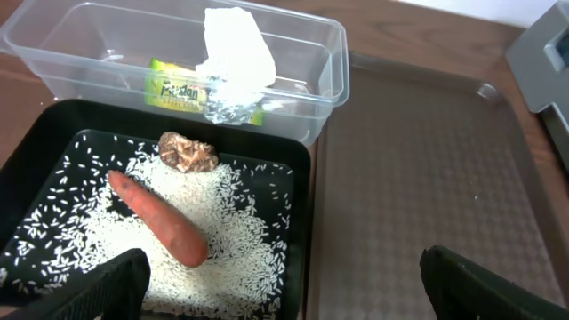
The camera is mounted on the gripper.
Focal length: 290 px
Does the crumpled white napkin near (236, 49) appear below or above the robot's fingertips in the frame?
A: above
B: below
A: above
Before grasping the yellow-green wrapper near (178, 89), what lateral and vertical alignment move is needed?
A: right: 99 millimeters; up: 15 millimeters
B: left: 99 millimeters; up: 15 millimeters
B: left: 99 millimeters; up: 15 millimeters
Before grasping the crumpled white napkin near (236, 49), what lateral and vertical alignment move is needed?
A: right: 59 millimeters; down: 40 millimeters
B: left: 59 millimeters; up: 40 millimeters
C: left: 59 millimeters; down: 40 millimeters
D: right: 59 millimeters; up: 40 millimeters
B: left: 59 millimeters; up: 40 millimeters
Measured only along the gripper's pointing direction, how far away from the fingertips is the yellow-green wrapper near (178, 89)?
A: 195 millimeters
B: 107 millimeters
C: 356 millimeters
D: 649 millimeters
A: 195 millimeters
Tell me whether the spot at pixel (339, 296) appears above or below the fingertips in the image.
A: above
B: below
B: below
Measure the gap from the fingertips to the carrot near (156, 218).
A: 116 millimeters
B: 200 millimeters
B: 200 millimeters
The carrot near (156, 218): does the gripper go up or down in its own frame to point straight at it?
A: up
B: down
B: down
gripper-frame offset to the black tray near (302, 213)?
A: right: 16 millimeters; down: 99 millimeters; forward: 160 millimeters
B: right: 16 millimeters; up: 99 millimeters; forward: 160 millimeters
A: right: 16 millimeters; down: 99 millimeters; forward: 160 millimeters
